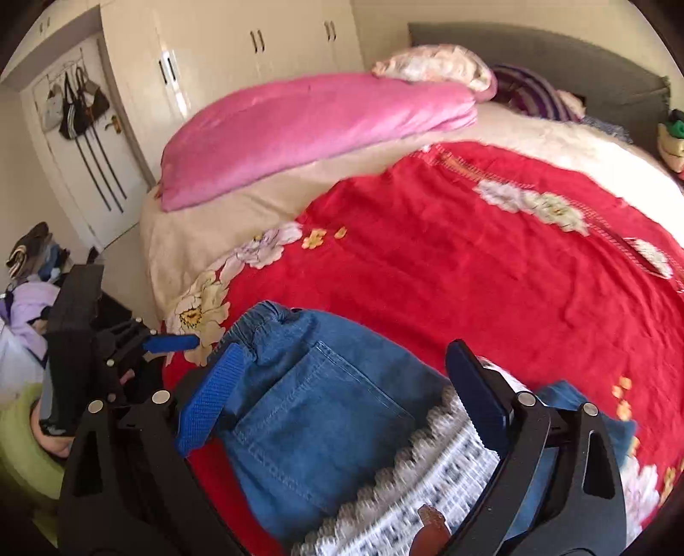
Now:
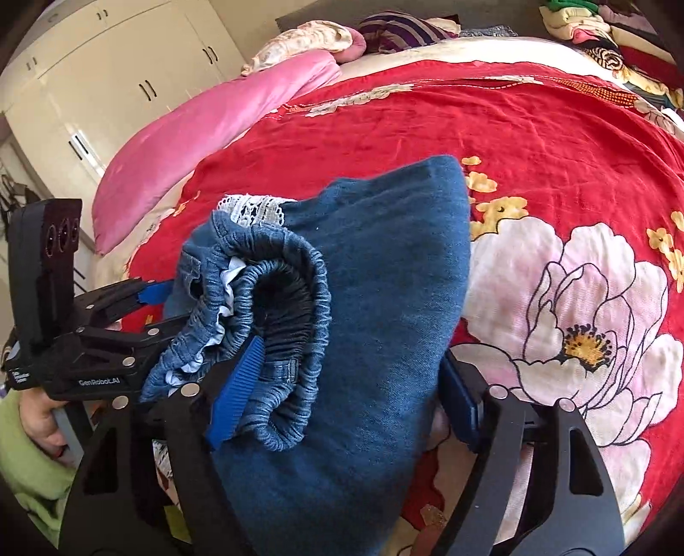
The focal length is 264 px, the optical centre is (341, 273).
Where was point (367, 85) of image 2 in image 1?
[532, 180]
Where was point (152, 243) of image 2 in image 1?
[268, 274]
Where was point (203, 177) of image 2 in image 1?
[347, 207]
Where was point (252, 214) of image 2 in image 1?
hidden
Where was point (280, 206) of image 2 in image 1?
hidden
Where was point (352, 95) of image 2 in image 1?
[521, 189]
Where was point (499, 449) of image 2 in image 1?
on the gripper
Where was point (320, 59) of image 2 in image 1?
[467, 99]
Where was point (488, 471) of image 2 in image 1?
on the gripper
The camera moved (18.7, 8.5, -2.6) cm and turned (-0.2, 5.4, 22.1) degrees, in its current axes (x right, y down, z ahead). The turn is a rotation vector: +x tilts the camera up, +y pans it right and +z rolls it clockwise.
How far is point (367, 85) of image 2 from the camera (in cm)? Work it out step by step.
In image 1: (532, 180)
Lens distortion: too large to triangulate
Depth ≈ 44.5 cm
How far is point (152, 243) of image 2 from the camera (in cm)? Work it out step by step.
In image 1: (268, 274)
Lens distortion: too large to triangulate
Depth ≈ 33.0 cm
